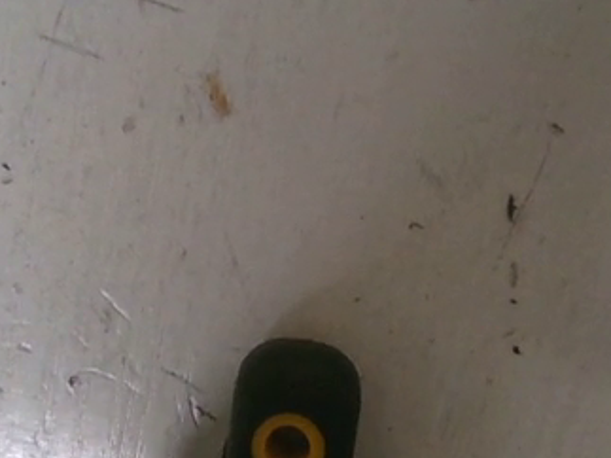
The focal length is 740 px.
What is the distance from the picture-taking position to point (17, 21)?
0.278ft

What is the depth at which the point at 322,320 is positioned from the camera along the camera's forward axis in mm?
94

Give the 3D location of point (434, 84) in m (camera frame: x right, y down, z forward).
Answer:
(0.015, -0.017, 0.090)

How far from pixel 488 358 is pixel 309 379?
0.085ft

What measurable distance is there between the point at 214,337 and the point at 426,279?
2.8 cm

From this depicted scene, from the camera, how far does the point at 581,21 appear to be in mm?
89

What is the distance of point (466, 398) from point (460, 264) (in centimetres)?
1.8

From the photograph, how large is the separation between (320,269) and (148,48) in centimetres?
3.4

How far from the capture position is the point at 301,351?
3.45 inches

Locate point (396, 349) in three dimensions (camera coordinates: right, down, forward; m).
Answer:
(0.012, 0.016, 0.095)

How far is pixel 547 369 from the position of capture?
9.7 cm

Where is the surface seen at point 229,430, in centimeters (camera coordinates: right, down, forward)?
(-0.9, 2.5, 8.8)

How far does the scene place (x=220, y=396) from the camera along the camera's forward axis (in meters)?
0.095

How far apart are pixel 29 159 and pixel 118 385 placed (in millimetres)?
31

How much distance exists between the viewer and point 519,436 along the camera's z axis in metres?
0.098

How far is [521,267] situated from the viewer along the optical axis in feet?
0.309

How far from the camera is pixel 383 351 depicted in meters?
0.095
